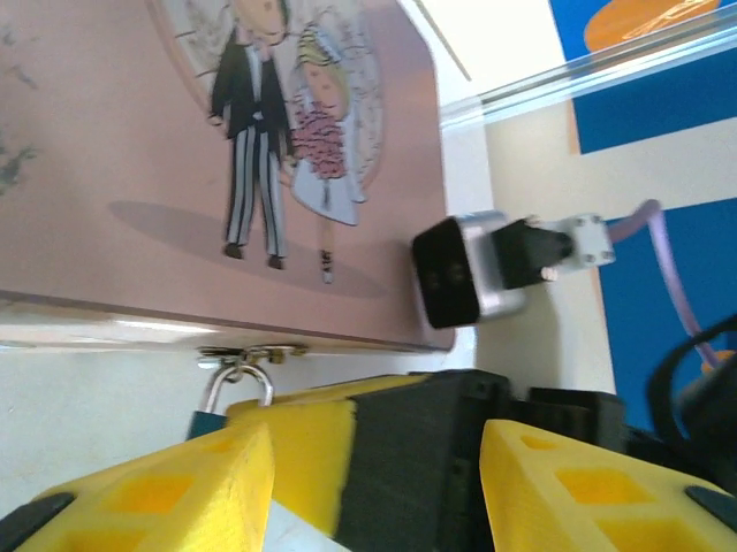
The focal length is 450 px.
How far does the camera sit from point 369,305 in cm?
15.9

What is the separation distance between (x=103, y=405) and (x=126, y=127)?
11.2cm

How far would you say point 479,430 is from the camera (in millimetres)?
141

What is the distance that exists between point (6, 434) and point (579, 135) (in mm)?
761

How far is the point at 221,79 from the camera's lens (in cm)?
11.3

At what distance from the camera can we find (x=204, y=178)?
0.104 metres

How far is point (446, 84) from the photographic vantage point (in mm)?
586

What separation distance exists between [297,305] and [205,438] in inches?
1.95

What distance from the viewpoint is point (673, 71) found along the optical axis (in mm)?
651

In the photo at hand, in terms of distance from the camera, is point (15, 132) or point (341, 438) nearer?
point (15, 132)

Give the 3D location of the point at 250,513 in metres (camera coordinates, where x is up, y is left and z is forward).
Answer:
(-0.042, 0.021, 0.079)

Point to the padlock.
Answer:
[217, 418]

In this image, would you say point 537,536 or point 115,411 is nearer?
point 537,536

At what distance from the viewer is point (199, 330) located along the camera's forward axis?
0.101m

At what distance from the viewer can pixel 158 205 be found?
92 mm

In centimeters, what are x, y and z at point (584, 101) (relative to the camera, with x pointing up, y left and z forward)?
(27.2, -33.7, 70.3)

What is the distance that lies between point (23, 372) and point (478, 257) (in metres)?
0.153

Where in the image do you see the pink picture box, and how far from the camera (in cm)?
[139, 173], 9.0 cm

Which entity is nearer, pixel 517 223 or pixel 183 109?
pixel 183 109
